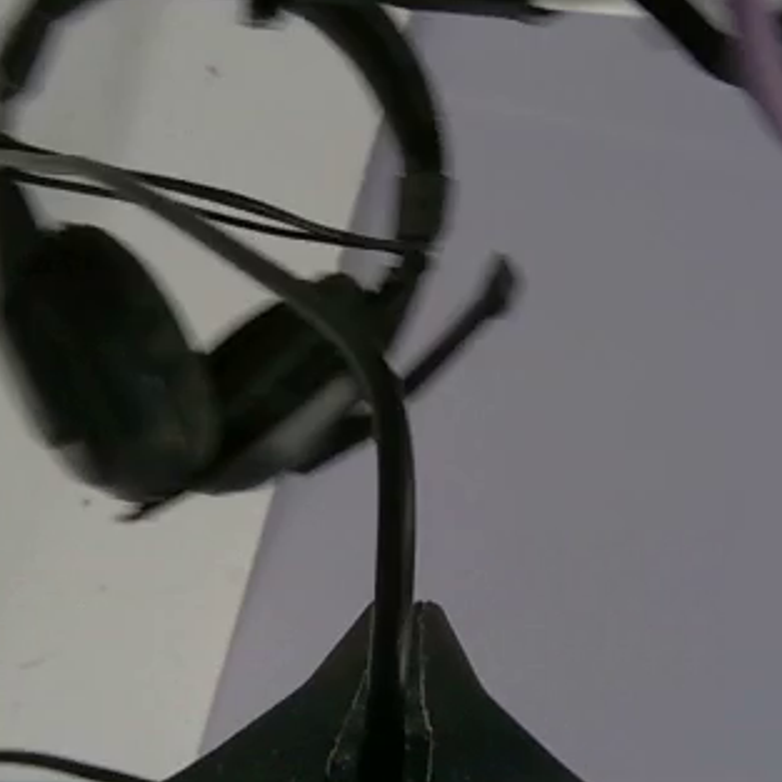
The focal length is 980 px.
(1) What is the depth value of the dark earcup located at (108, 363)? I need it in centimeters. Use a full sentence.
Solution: The distance between the lens and the dark earcup located at (108, 363) is 30.6 centimeters.
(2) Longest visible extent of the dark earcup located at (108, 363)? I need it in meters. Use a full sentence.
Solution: At full length, the dark earcup located at (108, 363) measures close to 0.090 meters.
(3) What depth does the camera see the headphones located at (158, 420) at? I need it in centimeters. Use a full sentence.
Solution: The distance from the camera to the headphones located at (158, 420) is 31.9 centimeters.
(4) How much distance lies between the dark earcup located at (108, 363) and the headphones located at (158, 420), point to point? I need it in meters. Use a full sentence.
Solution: The dark earcup located at (108, 363) and the headphones located at (158, 420) sit about 0.024 meters from each other.
